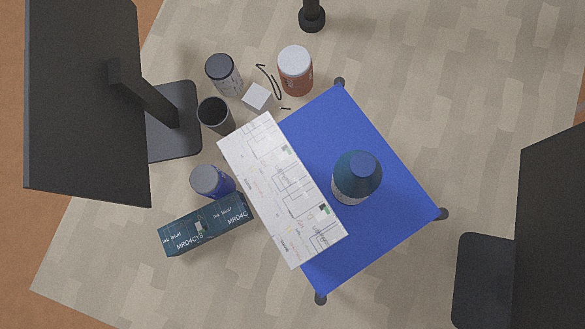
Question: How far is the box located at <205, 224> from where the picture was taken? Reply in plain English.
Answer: Along the camera's viewing axis, the box located at <205, 224> is 784 mm out.

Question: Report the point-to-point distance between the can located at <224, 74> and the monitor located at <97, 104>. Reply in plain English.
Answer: The direct distance between the can located at <224, 74> and the monitor located at <97, 104> works out to 303 mm.

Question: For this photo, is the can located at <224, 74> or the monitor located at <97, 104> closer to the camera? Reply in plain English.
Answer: Out of the can located at <224, 74> and the monitor located at <97, 104>, closest to the camera is the monitor.

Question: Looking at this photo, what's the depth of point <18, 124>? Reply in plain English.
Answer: The range from the camera to point <18, 124> is 1770 mm.

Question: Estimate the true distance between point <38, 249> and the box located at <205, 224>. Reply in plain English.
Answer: Measured point to point, point <38, 249> and the box located at <205, 224> are 1343 mm apart.

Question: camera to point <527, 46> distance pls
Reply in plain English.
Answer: Point <527, 46> sits 878 mm from the camera.

